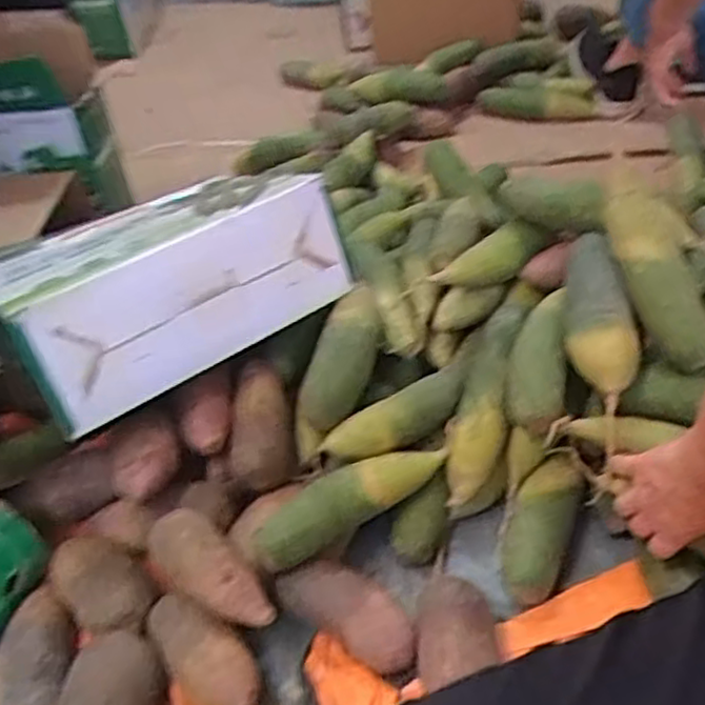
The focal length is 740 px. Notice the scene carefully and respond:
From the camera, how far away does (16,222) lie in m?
1.115

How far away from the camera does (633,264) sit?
0.718m

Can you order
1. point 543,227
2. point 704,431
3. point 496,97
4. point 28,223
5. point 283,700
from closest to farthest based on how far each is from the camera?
point 704,431 → point 283,700 → point 543,227 → point 28,223 → point 496,97

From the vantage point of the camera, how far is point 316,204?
0.816 meters

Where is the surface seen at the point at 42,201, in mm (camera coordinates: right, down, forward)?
(-473, -231, 1137)

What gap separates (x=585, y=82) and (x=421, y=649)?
1.265 m

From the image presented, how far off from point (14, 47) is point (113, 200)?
377 mm

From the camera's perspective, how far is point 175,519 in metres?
0.692

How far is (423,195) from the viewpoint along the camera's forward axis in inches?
50.34

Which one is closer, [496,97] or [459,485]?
[459,485]

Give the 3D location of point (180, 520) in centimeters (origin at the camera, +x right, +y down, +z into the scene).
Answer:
(-16.0, 15.6, 69.1)

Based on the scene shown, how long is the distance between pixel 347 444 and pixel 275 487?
0.090m

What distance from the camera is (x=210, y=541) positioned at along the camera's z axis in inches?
26.94

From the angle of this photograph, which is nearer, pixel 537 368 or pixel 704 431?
pixel 704 431

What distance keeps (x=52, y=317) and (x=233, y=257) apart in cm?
18.3

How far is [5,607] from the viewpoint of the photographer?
718mm

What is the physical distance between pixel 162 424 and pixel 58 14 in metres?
0.847

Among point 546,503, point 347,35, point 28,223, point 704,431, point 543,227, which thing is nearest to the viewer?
point 704,431

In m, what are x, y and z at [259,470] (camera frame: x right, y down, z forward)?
(-0.097, 0.123, 0.775)

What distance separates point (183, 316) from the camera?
0.742 metres

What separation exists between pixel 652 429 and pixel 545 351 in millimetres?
122

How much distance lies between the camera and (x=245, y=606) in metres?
0.665

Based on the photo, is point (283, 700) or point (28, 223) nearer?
point (283, 700)
